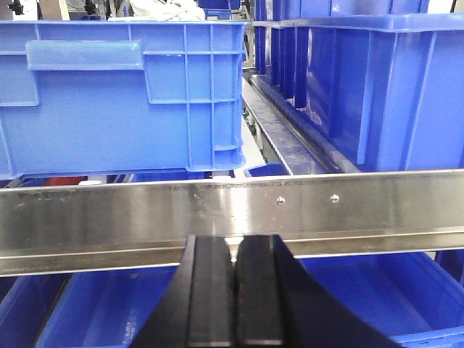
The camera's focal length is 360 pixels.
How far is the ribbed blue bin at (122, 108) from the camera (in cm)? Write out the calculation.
True size: about 15.9 cm
Endpoints: (122, 22), (122, 172)
Size in the image = 172 - 22 = 150 px
Depth = focal length * true size / size in the image = 360 * 15.9 / 150 = 38.2 cm
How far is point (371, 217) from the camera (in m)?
0.38
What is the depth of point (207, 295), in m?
0.09
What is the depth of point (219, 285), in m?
0.09
